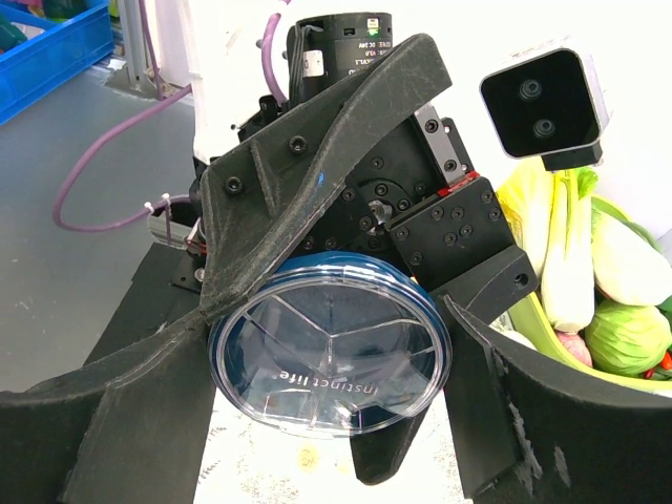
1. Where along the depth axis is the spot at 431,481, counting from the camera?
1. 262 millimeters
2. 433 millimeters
2. 433 millimeters
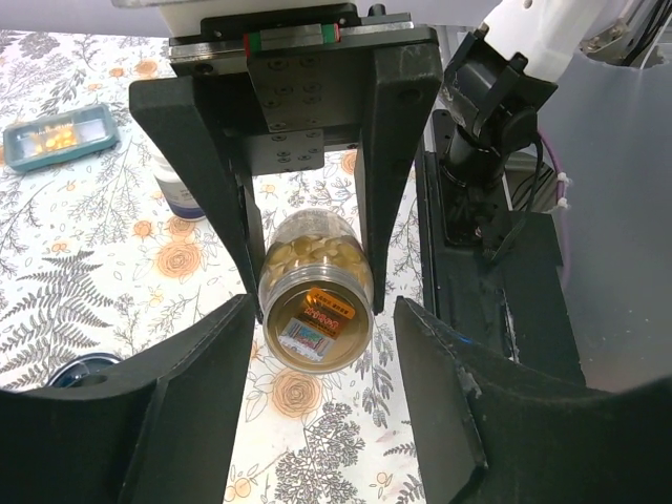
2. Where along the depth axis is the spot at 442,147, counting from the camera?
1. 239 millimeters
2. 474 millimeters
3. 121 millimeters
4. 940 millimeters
2. 474 millimeters
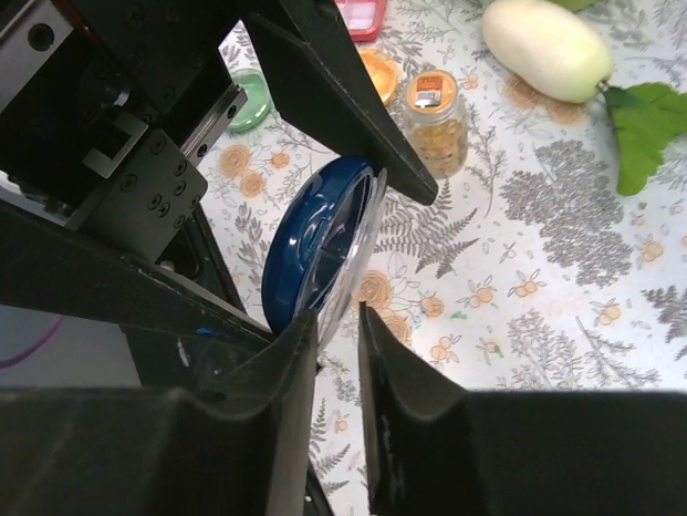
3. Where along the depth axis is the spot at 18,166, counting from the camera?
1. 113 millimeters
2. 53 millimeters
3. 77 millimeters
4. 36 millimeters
1. 113 millimeters
